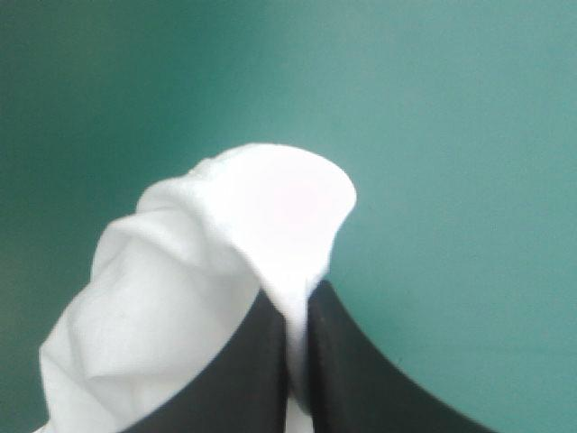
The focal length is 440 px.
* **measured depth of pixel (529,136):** 23 cm
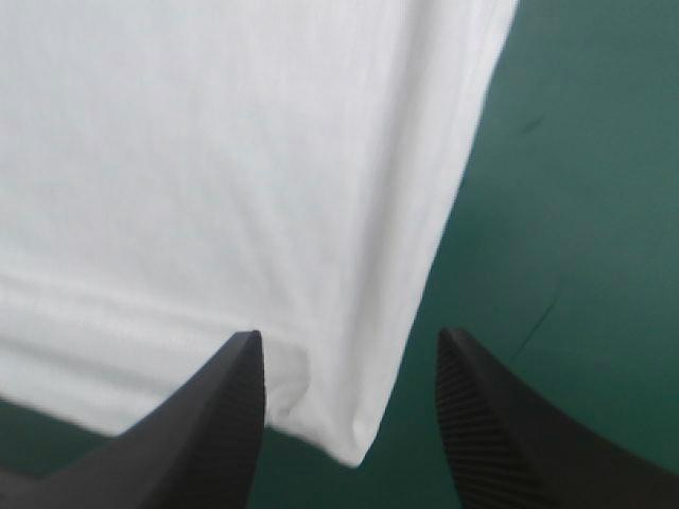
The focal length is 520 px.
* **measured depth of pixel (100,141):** 22 cm
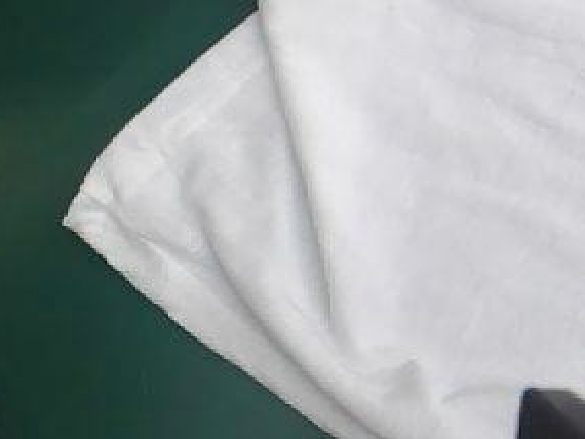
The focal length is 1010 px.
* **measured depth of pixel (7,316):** 38 cm
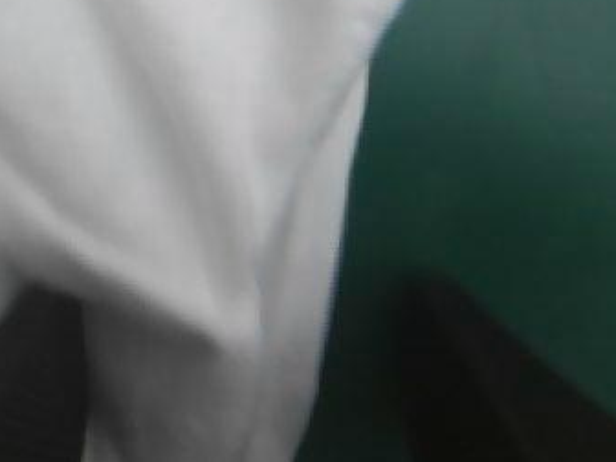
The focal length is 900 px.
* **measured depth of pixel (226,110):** 11 cm
